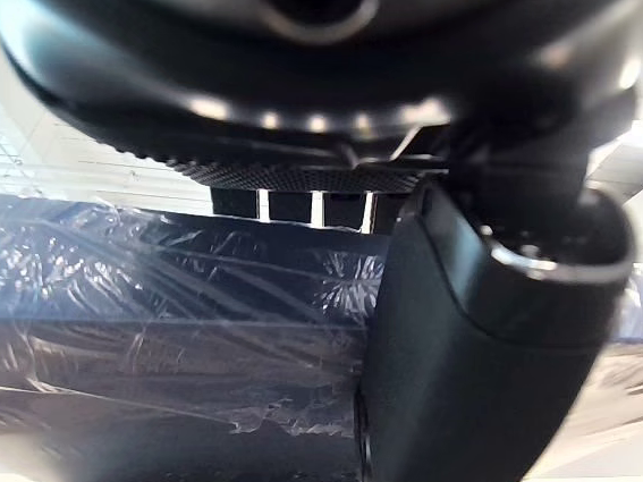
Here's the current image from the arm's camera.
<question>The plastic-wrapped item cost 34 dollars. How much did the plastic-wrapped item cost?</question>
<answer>34 dollars</answer>
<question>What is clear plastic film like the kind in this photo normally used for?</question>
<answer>It is normally used to wrap things and protect them from dust and scratches.</answer>
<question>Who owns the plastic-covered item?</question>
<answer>The photo can't tell us that.</answer>
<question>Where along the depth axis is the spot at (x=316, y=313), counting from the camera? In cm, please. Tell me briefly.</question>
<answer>That's 8.2 cm.</answer>
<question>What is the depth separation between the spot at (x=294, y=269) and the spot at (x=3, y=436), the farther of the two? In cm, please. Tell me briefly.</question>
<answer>2.9 cm behind.</answer>
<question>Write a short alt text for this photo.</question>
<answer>A close view past black gripper parts to a dark, flat-sided object covered in shiny clear plastic on a bright surface.</answer>
